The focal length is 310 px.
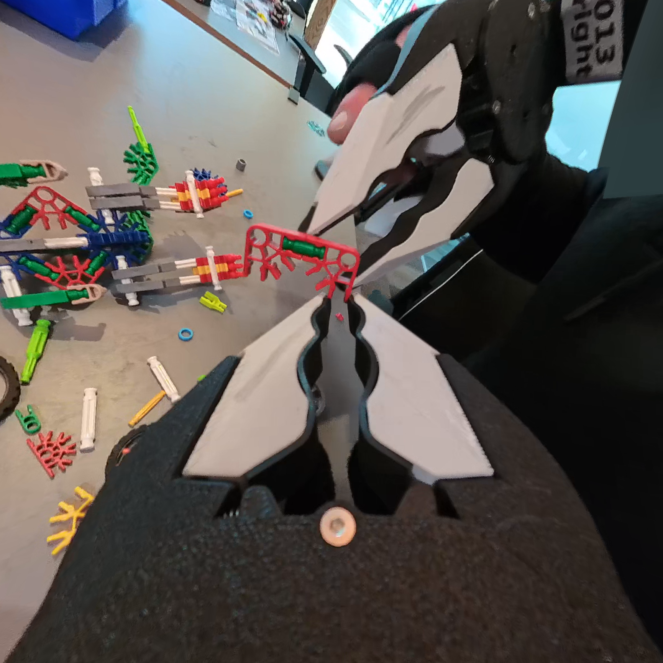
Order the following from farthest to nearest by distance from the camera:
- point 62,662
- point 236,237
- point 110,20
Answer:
point 110,20, point 236,237, point 62,662

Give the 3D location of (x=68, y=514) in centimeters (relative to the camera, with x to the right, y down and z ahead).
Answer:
(-12.4, 8.6, 15.3)

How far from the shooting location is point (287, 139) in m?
0.449

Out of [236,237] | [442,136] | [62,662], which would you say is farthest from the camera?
[236,237]

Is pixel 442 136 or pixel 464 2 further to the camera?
pixel 442 136

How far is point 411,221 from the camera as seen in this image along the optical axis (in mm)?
148

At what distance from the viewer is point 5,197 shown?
21.2 centimetres

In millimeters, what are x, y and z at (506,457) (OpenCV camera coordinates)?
(37, 27, 65)

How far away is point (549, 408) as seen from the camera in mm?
206

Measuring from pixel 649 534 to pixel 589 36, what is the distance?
0.782 feet

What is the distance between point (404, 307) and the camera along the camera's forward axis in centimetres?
100.8

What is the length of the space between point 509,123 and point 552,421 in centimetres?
18.2

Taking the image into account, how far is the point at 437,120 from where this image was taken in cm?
13.4

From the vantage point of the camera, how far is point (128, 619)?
0.043 meters

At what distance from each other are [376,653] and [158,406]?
19.7 cm

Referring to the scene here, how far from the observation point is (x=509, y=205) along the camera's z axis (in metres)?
0.287

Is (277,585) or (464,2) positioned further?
(464,2)

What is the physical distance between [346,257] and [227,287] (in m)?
0.166

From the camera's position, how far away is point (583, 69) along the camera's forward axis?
0.145 metres

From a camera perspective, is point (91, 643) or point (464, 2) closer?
point (91, 643)

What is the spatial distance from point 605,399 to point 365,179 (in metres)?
0.190

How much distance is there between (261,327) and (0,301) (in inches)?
5.96

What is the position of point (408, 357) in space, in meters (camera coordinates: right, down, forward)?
(0.024, 0.008, 0.094)
